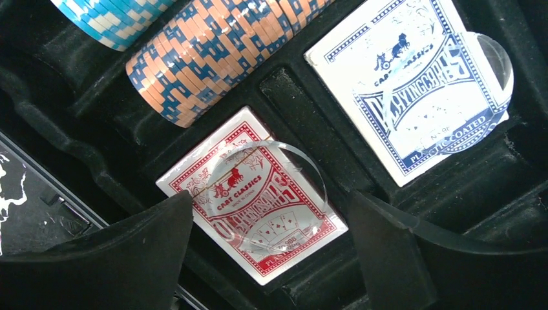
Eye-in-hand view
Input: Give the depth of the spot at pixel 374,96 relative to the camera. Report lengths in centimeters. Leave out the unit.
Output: 13.6
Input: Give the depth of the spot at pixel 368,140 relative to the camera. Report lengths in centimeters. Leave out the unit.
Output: 14.5
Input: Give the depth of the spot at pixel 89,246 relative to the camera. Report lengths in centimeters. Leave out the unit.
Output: 7.4
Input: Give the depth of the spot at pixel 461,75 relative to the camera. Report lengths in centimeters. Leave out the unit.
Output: 13.1
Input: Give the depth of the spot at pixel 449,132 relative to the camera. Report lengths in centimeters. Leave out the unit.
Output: 14.1
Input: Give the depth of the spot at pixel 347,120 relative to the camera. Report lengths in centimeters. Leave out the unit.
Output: 15.0
